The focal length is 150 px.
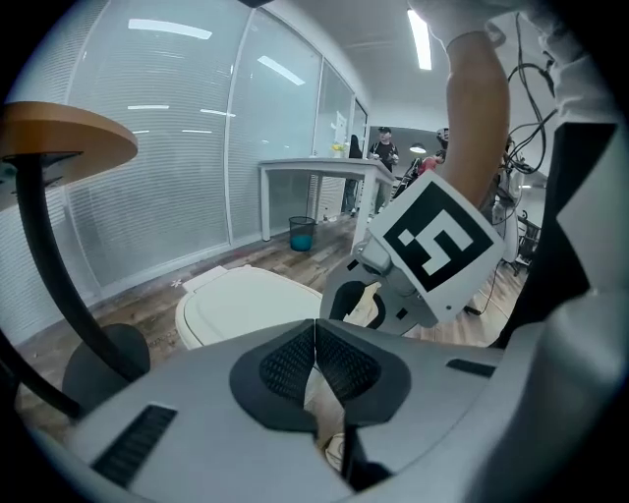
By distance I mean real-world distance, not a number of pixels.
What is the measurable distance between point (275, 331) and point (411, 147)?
4.767m

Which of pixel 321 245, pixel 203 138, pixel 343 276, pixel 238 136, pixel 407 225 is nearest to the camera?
pixel 407 225

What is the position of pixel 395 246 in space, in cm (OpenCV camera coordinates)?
(5.8, -0.3, 9.8)

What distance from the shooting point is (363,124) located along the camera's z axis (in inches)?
100.62

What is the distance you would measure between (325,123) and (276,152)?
96.8 centimetres

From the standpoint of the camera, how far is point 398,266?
97 mm

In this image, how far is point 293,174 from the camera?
58.23 inches

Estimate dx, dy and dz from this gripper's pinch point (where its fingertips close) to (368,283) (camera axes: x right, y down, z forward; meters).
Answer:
(0.046, -0.020, 0.032)

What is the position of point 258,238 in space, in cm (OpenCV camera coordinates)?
(-54.5, -11.8, 141.6)

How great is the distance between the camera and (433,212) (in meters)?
0.073

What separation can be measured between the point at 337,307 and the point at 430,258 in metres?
0.123

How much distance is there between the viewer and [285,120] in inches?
45.09

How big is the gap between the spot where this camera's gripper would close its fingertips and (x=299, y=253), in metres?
1.148

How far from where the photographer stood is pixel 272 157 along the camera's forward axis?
1225 millimetres

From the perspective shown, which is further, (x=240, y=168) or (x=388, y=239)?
(x=240, y=168)

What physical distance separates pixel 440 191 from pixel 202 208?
1250 millimetres

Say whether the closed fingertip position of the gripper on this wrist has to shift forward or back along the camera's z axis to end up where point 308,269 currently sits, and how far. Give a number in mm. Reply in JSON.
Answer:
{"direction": "forward", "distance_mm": 950}

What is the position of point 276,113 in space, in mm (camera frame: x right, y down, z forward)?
(-339, -1243, 1043)

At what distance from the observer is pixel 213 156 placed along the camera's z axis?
0.830 meters

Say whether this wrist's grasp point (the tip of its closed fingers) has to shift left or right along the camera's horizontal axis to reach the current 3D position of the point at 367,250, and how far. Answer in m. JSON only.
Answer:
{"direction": "right", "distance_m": 0.034}

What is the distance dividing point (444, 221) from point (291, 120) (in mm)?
1732

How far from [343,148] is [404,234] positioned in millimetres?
1787

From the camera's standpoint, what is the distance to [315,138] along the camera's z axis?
5.133 ft

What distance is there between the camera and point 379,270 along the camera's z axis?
108 millimetres

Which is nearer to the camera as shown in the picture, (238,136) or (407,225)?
(407,225)

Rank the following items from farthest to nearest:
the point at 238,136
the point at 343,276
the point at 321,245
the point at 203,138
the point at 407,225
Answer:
the point at 321,245 → the point at 238,136 → the point at 203,138 → the point at 343,276 → the point at 407,225
